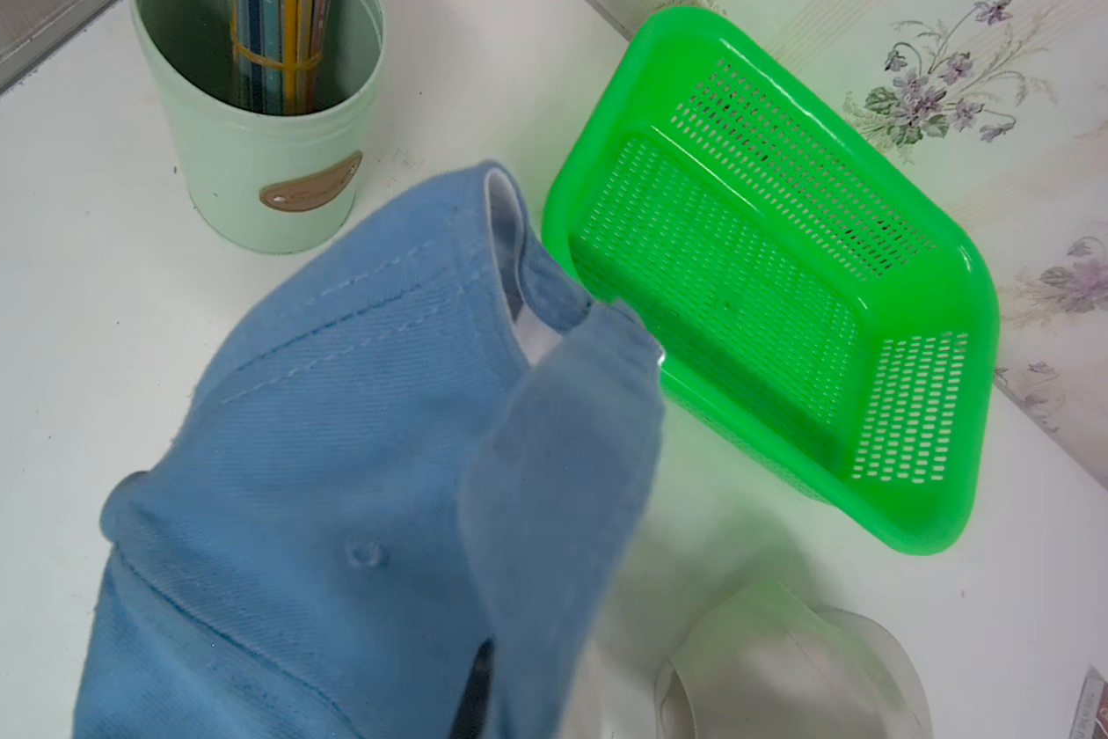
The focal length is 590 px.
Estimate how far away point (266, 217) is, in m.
0.331
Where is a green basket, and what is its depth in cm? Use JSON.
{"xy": [812, 296], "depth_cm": 54.7}
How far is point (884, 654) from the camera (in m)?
0.489
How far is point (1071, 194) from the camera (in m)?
0.488
